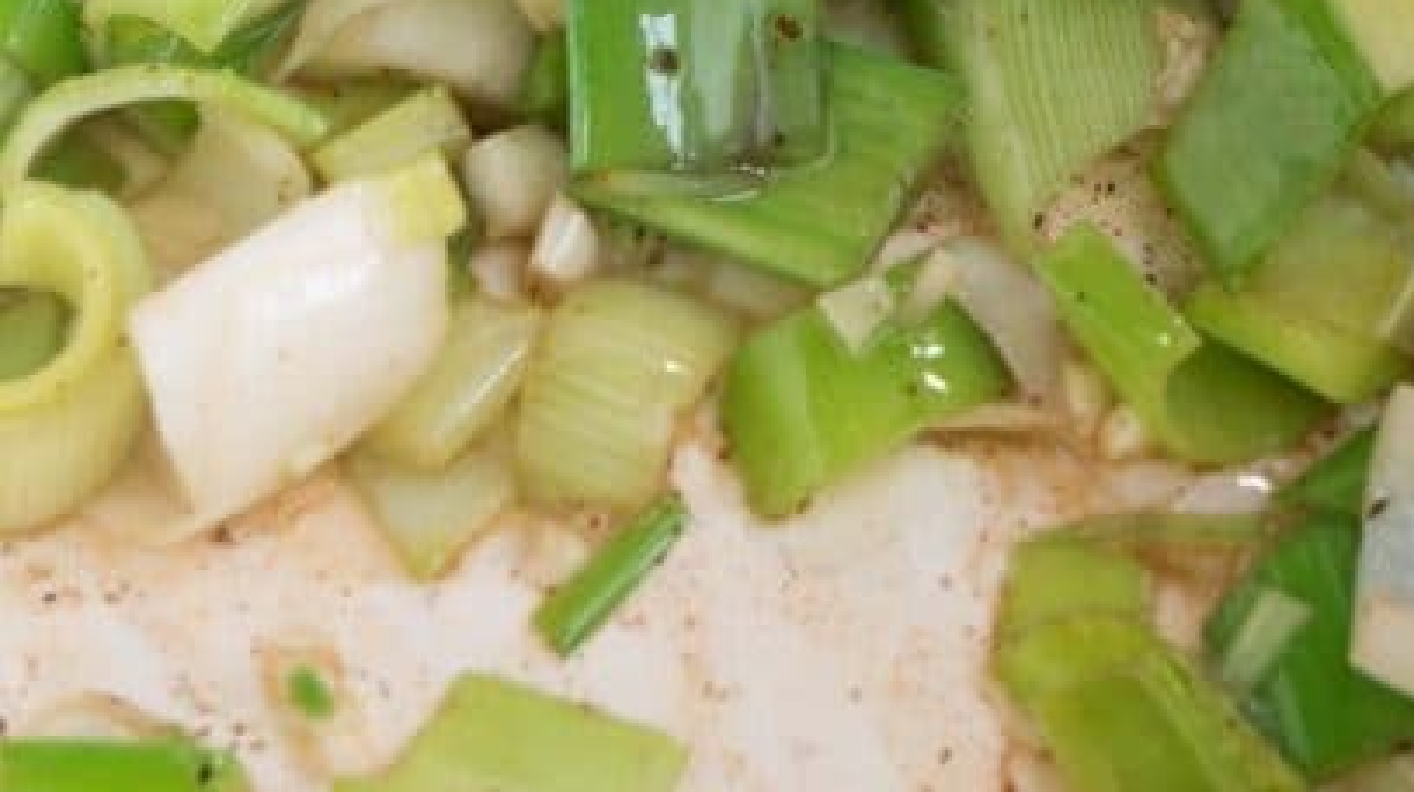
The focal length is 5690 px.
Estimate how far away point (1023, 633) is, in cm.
46.2
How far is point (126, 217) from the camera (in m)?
0.471
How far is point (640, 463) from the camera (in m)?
0.471
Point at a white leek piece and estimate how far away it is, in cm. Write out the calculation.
Location: (297, 338)
Opposite edges: (171, 467), (449, 175)
Size in the image = √((449 - 171)² + (467 - 175)²) = 403 px
Actual size ≈ 3.3 cm
Depth = focal length × actual size / size in the image = 5690 × 3.3 / 403 = 46.6 cm
